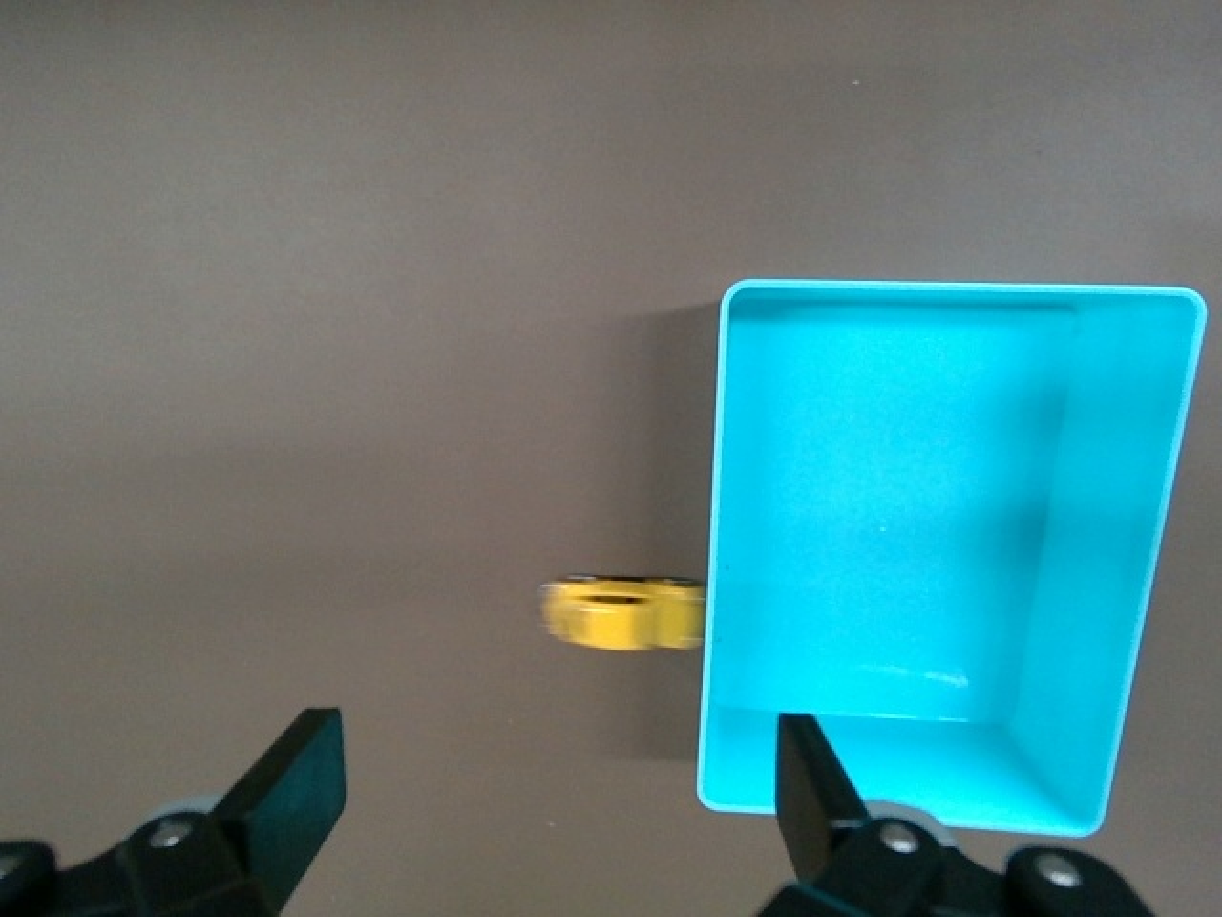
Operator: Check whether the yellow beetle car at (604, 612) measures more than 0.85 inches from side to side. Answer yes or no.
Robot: yes
